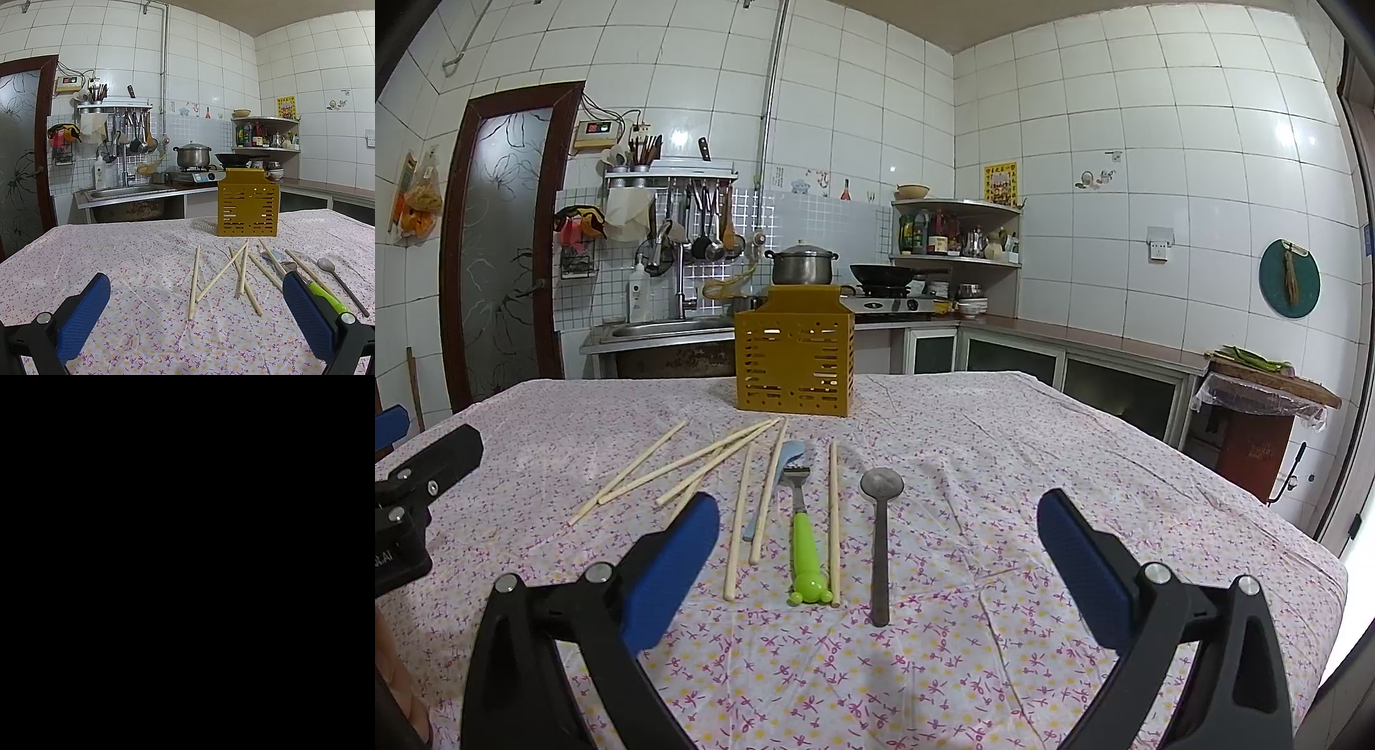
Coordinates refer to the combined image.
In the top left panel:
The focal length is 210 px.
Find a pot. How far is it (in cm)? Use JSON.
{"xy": [194, 156], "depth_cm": 144.7}
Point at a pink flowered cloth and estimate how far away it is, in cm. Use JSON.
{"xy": [128, 257], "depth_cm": 39.4}
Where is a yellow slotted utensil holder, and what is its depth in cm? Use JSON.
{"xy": [248, 207], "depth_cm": 49.4}
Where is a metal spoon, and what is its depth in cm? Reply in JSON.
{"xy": [343, 285], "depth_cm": 25.5}
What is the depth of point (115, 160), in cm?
149.1
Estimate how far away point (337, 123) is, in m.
1.549
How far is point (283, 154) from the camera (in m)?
2.169
